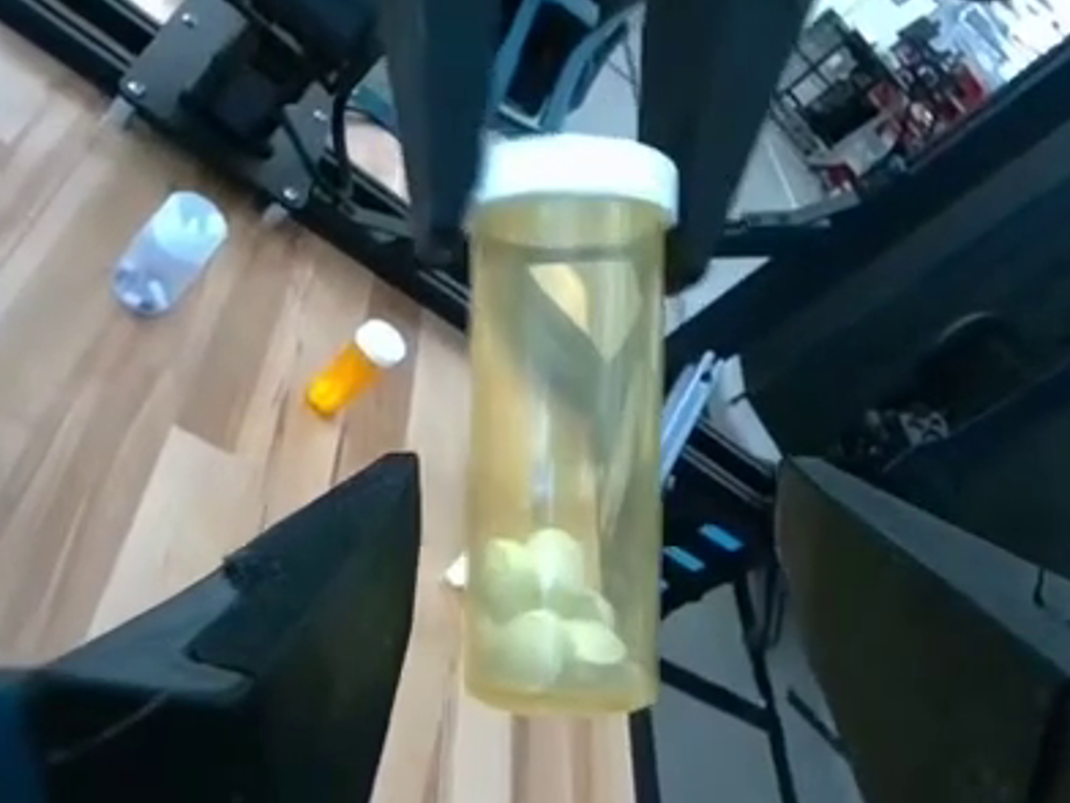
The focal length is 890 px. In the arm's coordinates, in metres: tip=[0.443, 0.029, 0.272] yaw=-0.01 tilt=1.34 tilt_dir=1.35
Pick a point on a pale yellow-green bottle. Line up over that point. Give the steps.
Pale yellow-green bottle: at (563, 432)
Spot straight below the gripper: (616, 500)
Gap right in the picture ≈ -0.014 m
Gap up in the picture ≈ -0.003 m
Picture right, in the arm's axes = (cos(yaw), sin(yaw)) = (cos(-0.01), sin(-0.01)) = (1.000, -0.010)
Picture up, in the arm's axes = (-sin(yaw), cos(yaw)) = (0.010, 1.000)
Move = gap right * picture right + gap up * picture up = -0.014 * (1.000, -0.010) + (-0.003) * (0.010, 1.000) = (-0.014, -0.003) m
Goal = tip + move = (0.443, 0.029) + (-0.014, -0.003) = (0.429, 0.026) m
Length of the move = sqrt((-0.014)^2 + (-0.003)^2) = 0.014 m
Lined up to begin with (within 0.02 m)? 0.014 < 0.02, so yes
